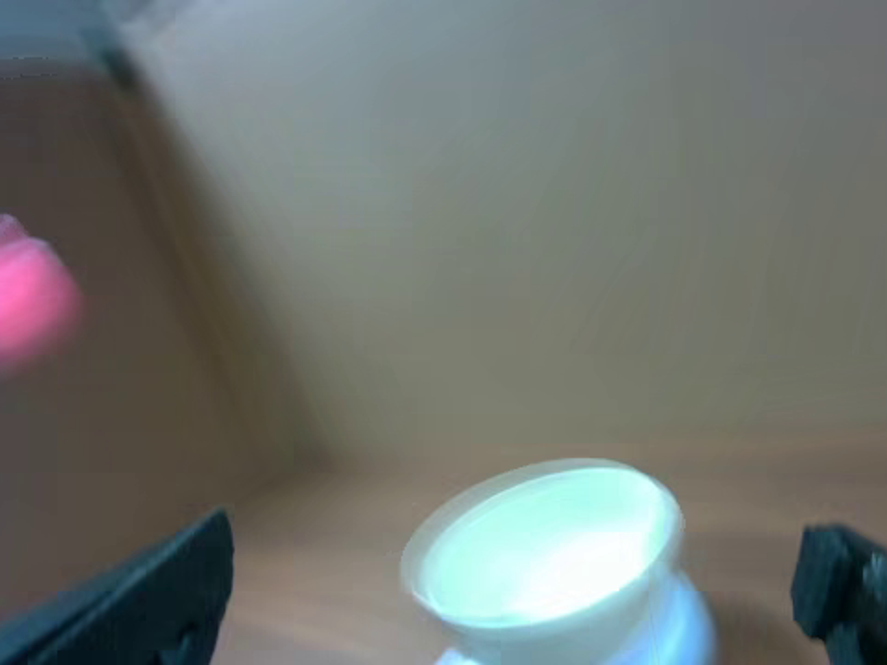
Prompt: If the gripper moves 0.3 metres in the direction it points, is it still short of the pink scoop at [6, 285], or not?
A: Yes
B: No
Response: B: No

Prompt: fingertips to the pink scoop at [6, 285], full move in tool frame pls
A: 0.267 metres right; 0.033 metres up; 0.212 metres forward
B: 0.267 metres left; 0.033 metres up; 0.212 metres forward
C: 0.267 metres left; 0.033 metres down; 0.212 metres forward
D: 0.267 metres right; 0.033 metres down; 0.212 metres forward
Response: C: 0.267 metres left; 0.033 metres down; 0.212 metres forward

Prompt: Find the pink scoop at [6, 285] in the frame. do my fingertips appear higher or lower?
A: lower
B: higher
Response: A: lower

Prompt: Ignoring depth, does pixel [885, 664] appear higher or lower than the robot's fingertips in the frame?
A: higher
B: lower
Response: B: lower

